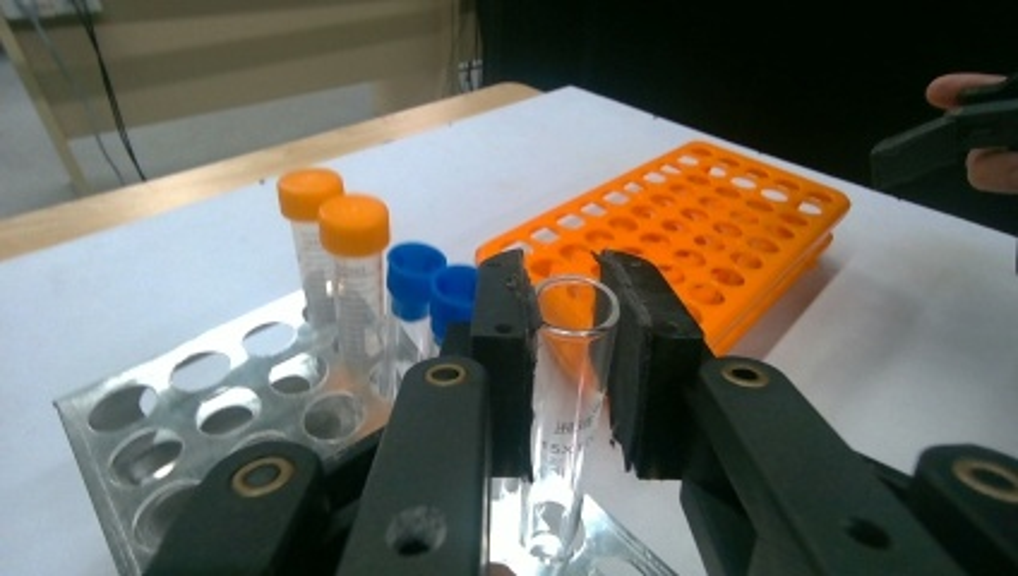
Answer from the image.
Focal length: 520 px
Input: So how far away from us is the orange rack @ (731,222) in this picture?
(A) 197.4cm (B) 107.5cm (C) 58.5cm (D) 31.8cm
Output: (D) 31.8cm
Input: So how far away from us is the orange cap @ (354,212) in this picture?
(A) 7.2cm (B) 15.4cm
Output: (B) 15.4cm
Input: Looking at the picture, what's the actual width of the orange cap @ (354,212)?
(A) 1.9cm (B) 3.7cm
Output: (A) 1.9cm
Input: Compute the norm of the vector from the orange cap @ (354,212) to the orange rack @ (731,222).
(A) 35.0cm (B) 24.6cm
Output: (B) 24.6cm
